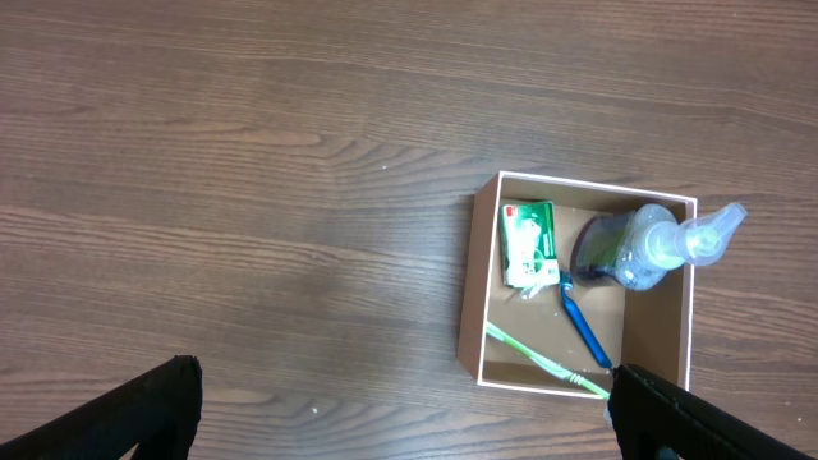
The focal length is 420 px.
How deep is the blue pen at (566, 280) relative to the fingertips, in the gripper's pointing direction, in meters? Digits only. 0.321
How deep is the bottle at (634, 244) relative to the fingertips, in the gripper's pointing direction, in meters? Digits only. 0.248
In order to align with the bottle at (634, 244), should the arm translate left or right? right
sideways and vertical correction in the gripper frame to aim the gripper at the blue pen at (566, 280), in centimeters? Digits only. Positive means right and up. +17.3, -18.0
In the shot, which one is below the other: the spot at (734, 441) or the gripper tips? the spot at (734, 441)
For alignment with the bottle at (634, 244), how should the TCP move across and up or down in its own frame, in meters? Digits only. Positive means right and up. +0.194, -0.096
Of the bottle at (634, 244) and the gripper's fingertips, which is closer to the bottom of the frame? the gripper's fingertips
